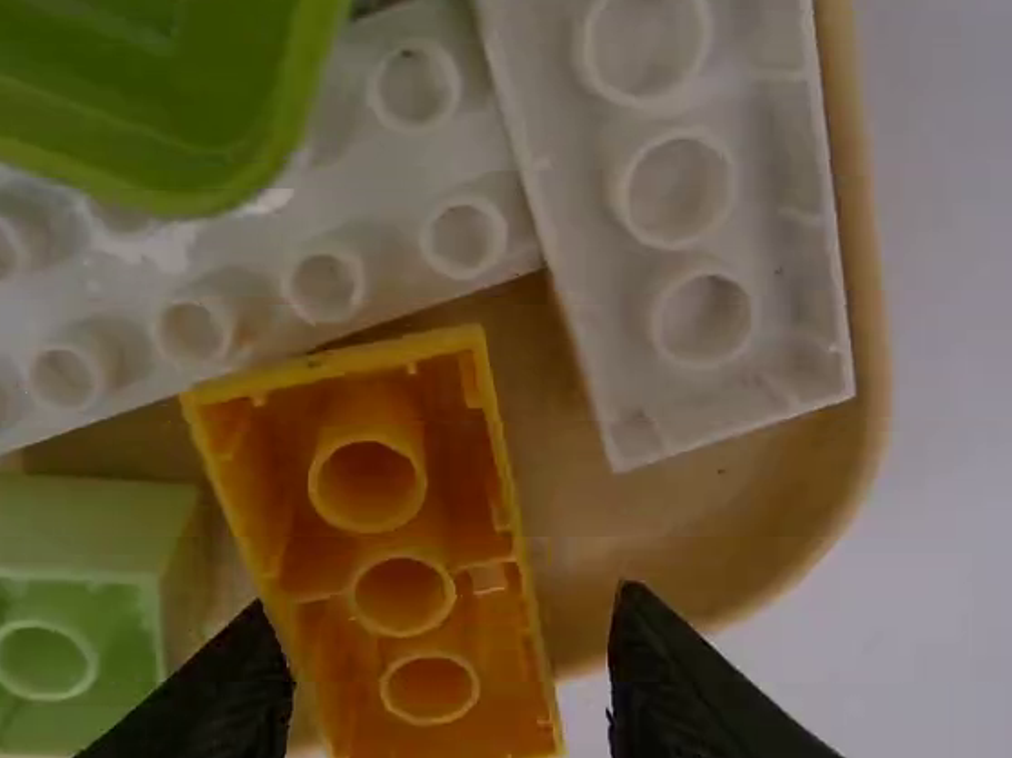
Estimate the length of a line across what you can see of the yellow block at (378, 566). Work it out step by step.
Actual span ≈ 3.1 cm
Endpoints: (257, 590), (521, 539)
Span in pixels = √((521 − 257)² + (590 − 539)²) = 269 px
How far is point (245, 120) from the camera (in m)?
0.043
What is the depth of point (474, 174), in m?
0.078
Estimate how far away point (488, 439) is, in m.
0.085
